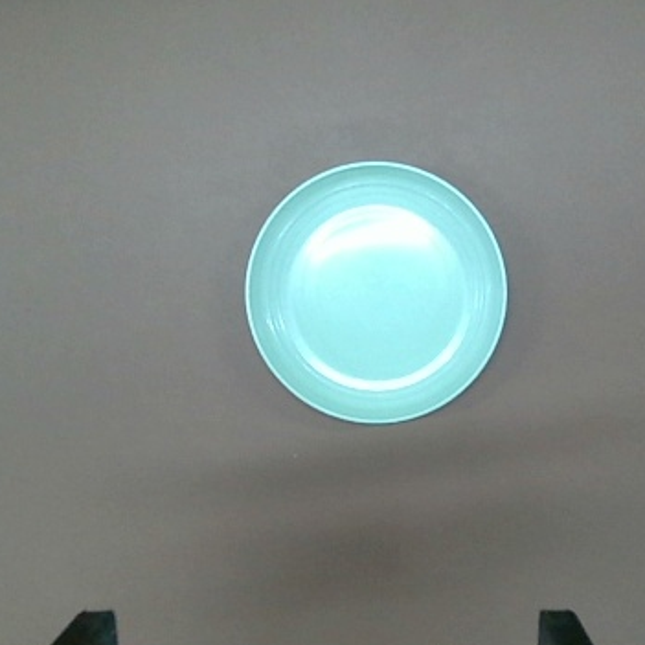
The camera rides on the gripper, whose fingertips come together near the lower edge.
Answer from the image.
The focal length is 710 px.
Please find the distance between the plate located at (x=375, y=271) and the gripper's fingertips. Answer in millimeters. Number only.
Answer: 411
